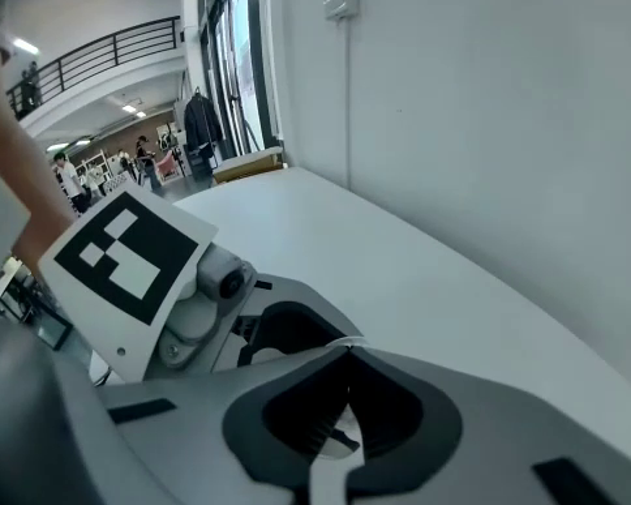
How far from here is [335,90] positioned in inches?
17.15

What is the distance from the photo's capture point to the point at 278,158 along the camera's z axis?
2.474 ft

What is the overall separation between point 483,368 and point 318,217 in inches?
15.07

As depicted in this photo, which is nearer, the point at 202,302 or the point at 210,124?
the point at 202,302

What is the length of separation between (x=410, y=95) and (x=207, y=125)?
3.28 m

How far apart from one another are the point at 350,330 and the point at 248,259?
252 millimetres

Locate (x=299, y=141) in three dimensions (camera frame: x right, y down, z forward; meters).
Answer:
(-0.071, -0.407, 0.679)

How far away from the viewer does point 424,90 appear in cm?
26.3

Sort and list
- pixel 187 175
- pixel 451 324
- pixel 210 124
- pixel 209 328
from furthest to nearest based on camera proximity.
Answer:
pixel 187 175 → pixel 210 124 → pixel 451 324 → pixel 209 328

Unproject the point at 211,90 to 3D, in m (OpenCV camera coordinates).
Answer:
(-1.848, -2.650, 2.653)

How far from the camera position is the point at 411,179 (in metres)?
0.38

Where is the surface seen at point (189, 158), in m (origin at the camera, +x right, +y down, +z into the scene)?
(-2.570, -1.834, 3.525)

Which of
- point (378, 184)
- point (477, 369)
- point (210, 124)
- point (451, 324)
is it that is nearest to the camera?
point (477, 369)

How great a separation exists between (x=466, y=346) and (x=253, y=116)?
225.6 cm

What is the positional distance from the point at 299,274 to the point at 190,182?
4401mm

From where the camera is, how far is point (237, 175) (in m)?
0.73

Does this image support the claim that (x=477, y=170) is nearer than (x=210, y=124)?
Yes

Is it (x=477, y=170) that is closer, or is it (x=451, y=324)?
(x=451, y=324)

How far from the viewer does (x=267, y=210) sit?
476 millimetres

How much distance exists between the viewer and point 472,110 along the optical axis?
212 mm

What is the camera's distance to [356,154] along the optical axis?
1.607 ft

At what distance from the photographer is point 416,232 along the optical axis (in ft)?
1.10

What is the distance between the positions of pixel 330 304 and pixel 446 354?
14.6cm
